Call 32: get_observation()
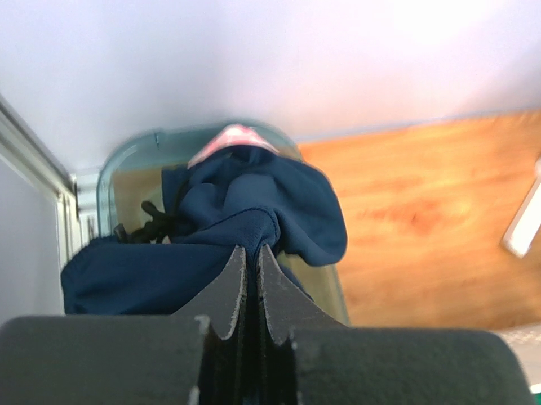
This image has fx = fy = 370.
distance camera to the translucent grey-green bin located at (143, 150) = 470 millimetres
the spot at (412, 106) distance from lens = 562 millimetres
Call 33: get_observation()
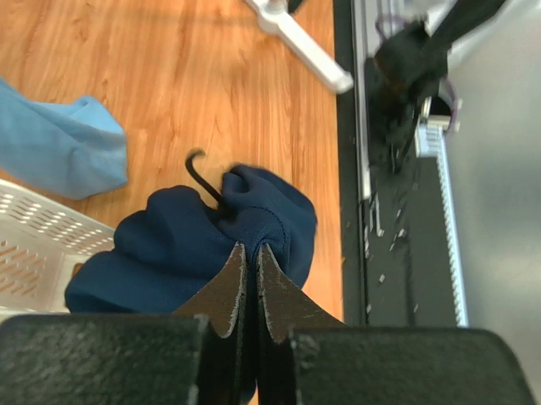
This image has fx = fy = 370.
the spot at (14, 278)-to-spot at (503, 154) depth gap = 204 millimetres
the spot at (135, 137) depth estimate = 542 millimetres
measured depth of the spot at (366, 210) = 527 millimetres
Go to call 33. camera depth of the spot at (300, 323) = 76 millimetres
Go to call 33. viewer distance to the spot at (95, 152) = 426 millimetres
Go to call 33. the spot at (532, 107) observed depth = 604 millimetres
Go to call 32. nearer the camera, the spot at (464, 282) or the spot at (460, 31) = the spot at (460, 31)
